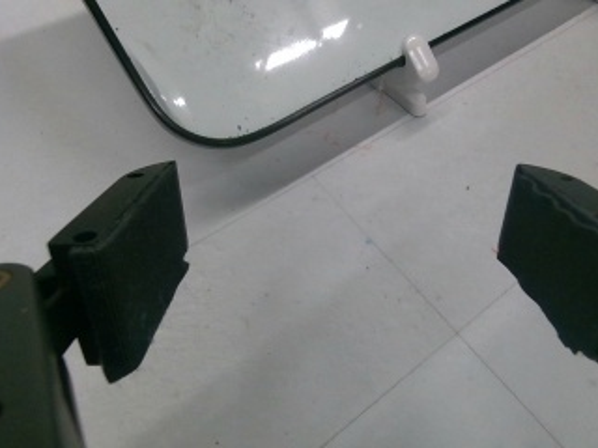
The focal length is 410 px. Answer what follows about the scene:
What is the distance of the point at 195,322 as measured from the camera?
15.5 centimetres

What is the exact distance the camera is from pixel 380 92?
0.714 ft

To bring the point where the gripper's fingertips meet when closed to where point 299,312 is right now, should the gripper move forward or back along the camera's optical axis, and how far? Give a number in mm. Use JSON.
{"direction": "forward", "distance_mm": 47}

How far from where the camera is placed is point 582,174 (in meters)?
0.182

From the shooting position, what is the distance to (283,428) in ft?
0.439

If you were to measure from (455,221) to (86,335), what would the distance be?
0.146 meters

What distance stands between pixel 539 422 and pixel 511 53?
7.88 inches

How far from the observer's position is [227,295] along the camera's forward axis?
16.0 cm

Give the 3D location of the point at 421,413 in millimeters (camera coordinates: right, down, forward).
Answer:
(41, 64, 134)

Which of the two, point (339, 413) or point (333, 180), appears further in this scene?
point (333, 180)

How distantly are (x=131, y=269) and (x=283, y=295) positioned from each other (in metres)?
0.087

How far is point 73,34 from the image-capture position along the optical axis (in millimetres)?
260

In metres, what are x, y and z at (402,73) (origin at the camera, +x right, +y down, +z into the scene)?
(0.051, -0.073, 0.195)

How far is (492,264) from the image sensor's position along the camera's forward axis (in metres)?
0.161

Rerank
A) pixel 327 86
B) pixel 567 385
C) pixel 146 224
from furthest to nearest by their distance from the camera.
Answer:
pixel 327 86, pixel 567 385, pixel 146 224

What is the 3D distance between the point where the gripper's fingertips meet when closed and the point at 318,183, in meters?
0.081

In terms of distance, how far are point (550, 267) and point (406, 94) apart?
144mm

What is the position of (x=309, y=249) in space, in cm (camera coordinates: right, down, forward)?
(0.4, 1.1, 16.9)

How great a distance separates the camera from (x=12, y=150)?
21.0 centimetres

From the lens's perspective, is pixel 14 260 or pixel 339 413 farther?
pixel 14 260

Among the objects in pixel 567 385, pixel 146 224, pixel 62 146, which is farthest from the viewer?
pixel 62 146

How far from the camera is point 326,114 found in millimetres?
211

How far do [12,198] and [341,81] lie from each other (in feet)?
0.524

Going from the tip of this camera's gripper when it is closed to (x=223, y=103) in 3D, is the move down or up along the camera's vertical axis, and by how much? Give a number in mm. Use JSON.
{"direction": "up", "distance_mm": 43}

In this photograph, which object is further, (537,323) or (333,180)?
(333,180)

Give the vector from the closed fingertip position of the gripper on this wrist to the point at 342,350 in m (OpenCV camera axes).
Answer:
(0.006, 0.050, 0.039)

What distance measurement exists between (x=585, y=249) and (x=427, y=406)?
85 mm
